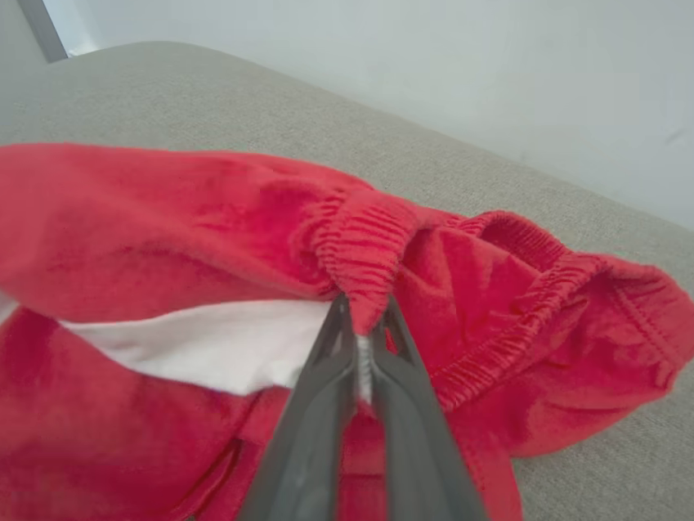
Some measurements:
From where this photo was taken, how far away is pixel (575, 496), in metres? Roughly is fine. Maybe 0.11 metres.
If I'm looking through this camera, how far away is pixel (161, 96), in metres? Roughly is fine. That's 0.36 metres.
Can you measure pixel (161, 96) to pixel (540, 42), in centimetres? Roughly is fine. It's about 34 centimetres.
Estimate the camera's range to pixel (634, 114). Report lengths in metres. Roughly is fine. Estimated at 0.34 metres.
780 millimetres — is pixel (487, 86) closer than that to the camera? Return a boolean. True
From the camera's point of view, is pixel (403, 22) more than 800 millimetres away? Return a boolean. False
